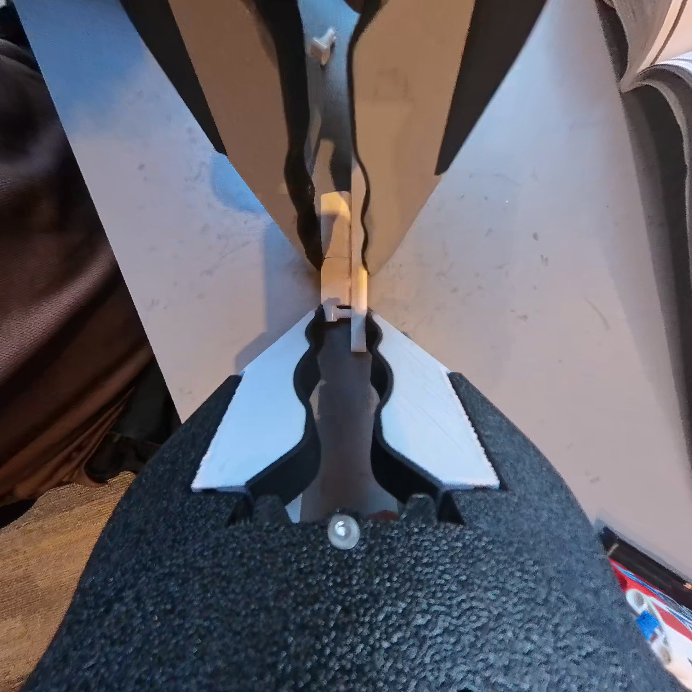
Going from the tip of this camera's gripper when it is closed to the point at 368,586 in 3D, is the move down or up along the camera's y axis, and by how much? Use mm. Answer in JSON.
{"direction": "down", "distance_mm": 51}

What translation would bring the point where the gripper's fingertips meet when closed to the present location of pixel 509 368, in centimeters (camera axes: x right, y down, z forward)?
(8.8, 2.6, 0.3)

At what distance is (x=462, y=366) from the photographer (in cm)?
15.6

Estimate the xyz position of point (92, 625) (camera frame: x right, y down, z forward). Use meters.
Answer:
(-0.038, 0.042, 0.044)

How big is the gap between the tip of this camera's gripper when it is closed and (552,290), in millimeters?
111

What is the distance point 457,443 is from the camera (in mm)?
72

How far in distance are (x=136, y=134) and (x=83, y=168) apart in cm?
3.3

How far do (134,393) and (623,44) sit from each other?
0.37 metres

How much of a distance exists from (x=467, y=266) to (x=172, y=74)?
0.14 m

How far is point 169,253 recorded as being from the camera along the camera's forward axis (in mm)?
155

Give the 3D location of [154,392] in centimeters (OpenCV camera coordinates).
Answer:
(-15.4, 3.7, 23.3)

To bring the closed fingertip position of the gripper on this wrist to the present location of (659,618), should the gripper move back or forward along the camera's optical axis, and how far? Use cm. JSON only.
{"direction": "back", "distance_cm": 3.3}

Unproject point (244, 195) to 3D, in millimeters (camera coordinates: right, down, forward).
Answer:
(-54, -79, 153)

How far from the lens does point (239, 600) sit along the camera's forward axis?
0.143 feet

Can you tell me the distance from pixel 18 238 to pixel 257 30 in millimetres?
173

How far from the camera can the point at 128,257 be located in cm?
15.5

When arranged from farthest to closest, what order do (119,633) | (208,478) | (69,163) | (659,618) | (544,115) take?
1. (69,163)
2. (544,115)
3. (659,618)
4. (208,478)
5. (119,633)

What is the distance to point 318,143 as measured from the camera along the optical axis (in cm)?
15.2

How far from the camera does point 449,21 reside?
0.06m

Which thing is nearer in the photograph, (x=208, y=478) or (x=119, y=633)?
(x=119, y=633)

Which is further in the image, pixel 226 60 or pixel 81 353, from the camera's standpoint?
pixel 81 353

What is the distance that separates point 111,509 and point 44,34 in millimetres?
1129

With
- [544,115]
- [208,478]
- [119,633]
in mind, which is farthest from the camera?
[544,115]

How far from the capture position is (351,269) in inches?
5.85

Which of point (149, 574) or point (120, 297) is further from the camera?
point (120, 297)

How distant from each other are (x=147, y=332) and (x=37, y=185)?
10.2 cm

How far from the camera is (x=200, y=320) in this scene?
156 mm
